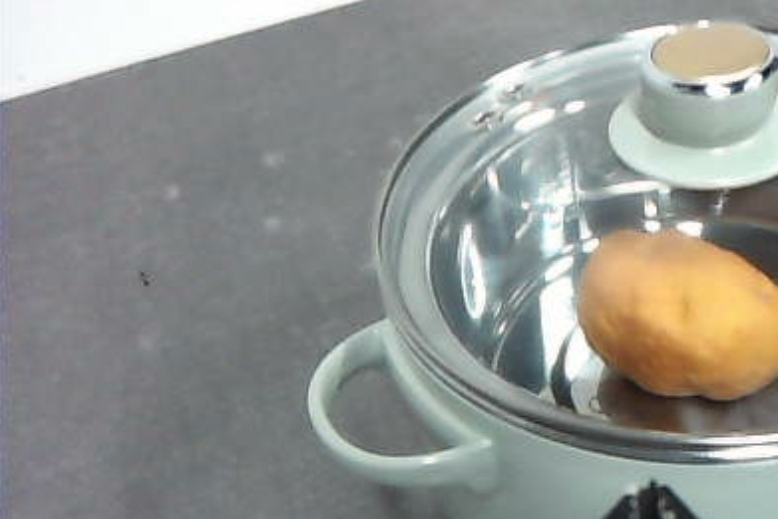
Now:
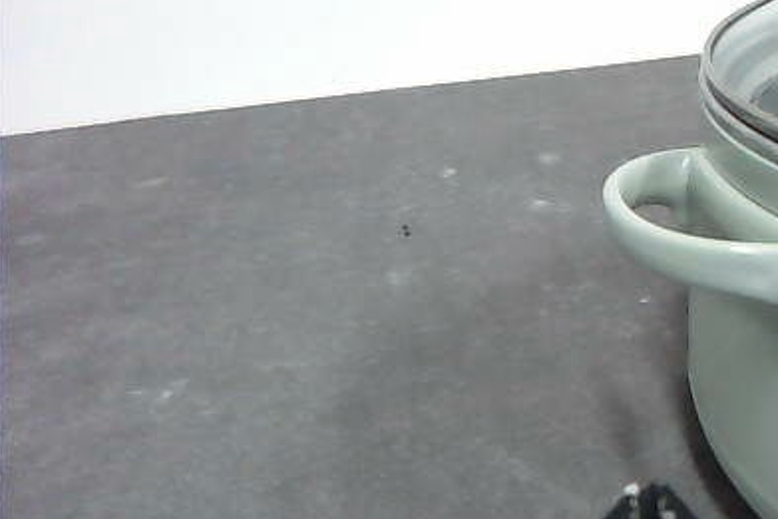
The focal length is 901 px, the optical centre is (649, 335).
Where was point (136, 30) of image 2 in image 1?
out of view
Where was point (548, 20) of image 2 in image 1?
out of view
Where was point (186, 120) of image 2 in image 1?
out of view
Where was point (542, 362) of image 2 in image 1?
[304, 420]
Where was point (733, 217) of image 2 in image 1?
[416, 408]
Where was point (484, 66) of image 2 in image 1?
[183, 33]
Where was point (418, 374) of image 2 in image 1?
[193, 454]
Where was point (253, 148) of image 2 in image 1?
out of view
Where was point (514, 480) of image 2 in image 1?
out of view
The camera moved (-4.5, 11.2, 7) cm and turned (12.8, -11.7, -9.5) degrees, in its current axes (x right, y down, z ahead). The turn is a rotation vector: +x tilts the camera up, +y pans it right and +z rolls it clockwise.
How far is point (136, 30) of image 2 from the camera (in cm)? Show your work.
Same point in image 1: out of view, so can't triangulate
Depth ≈ 67.6 cm
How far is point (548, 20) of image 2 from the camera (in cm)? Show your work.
Same point in image 1: out of view, so can't triangulate
Depth ≈ 75.8 cm
